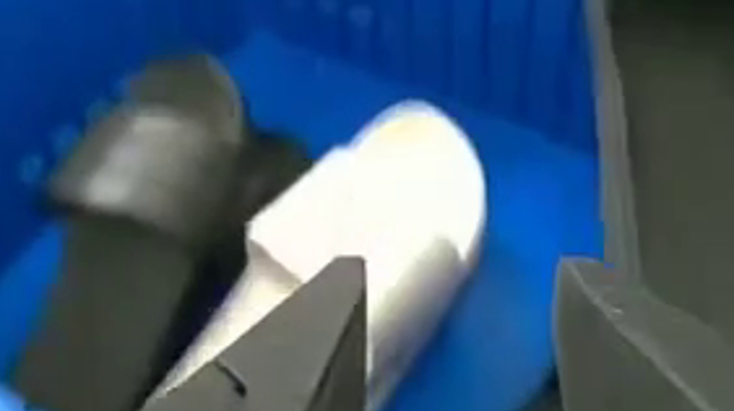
Operator: Estimate the distance from the camera to pixel (x=376, y=55). Report lengths in centimetres.
Robot: 69
Operator: Estimate the distance from the camera to pixel (x=441, y=344). Report lengths in centimetres.
Robot: 56
Operator: Estimate the distance from the camera to pixel (x=115, y=409). Report lengths in centimetres.
Robot: 49
Operator: Estimate the distance from the camera to pixel (x=53, y=191). Report lengths in centimetres.
Robot: 51
Operator: Estimate the distance from the camera to pixel (x=290, y=45). Report lengths in centimetres.
Robot: 73
Operator: Estimate the distance from the camera to pixel (x=357, y=321). Report lengths in centimetres.
Robot: 9
Operator: Please tell me the depth of pixel (x=324, y=1) as seen from the camera. Report lengths in centimetres.
Robot: 67
Operator: Distance between pixel (x=53, y=191) and pixel (x=357, y=321) please
Report lengths in centimetres.
Robot: 46
